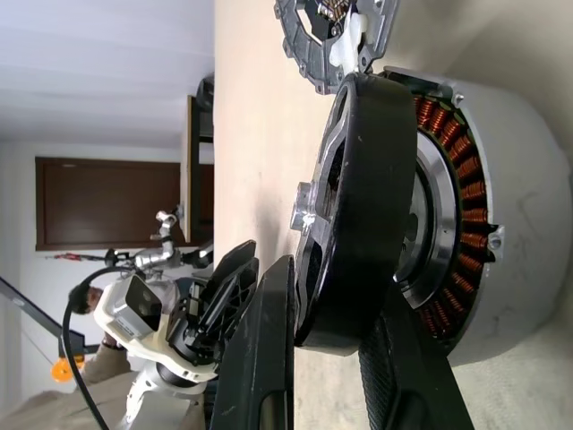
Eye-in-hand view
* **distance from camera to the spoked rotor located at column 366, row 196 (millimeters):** 63
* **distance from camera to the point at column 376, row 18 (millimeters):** 103
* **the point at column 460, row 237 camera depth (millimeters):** 88
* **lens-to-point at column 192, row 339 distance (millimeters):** 265
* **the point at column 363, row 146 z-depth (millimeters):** 64
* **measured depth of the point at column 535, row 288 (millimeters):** 84
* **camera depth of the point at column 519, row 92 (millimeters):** 103
